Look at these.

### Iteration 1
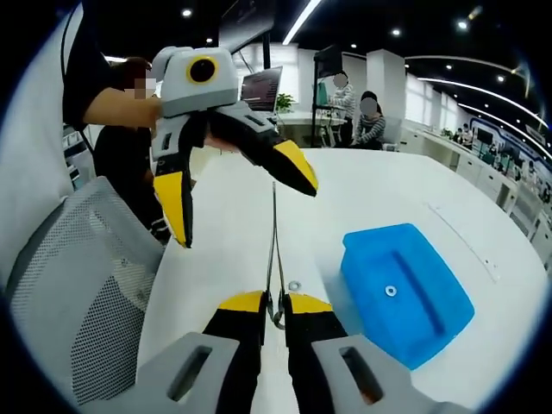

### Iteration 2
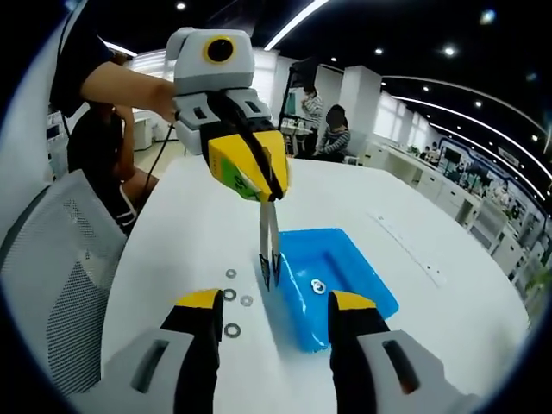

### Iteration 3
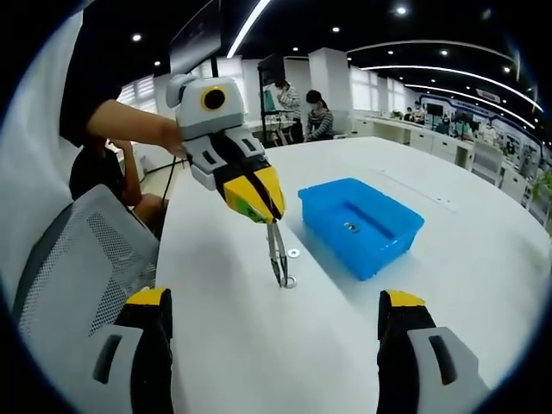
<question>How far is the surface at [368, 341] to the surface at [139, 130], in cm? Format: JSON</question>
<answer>{"result_cm": 39.5}</answer>
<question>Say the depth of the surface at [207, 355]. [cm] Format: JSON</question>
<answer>{"result_cm": 12.5}</answer>
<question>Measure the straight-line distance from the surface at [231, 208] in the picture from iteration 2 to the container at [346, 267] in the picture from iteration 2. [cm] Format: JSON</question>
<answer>{"result_cm": 25.9}</answer>
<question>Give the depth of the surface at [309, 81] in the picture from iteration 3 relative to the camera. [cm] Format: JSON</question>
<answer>{"result_cm": 396.4}</answer>
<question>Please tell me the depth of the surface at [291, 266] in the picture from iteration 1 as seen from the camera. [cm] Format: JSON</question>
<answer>{"result_cm": 22.9}</answer>
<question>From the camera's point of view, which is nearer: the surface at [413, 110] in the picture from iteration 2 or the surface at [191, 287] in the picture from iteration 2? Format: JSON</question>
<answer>{"result": "surface at [191, 287] in the picture from iteration 2"}</answer>
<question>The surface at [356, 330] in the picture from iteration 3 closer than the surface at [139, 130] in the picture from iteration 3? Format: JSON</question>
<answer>{"result": true}</answer>
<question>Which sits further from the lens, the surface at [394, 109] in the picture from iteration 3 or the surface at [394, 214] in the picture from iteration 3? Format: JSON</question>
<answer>{"result": "surface at [394, 109] in the picture from iteration 3"}</answer>
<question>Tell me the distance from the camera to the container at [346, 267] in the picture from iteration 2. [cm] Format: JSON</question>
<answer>{"result_cm": 26.1}</answer>
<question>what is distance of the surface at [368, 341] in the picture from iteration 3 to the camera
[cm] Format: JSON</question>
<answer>{"result_cm": 12.3}</answer>
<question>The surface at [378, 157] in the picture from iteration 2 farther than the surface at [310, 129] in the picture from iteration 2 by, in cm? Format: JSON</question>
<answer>{"result_cm": 47.7}</answer>
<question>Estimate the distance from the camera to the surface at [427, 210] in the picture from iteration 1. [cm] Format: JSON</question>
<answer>{"result_cm": 32.5}</answer>
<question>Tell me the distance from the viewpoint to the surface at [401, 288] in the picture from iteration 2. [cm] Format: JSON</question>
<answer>{"result_cm": 24.6}</answer>
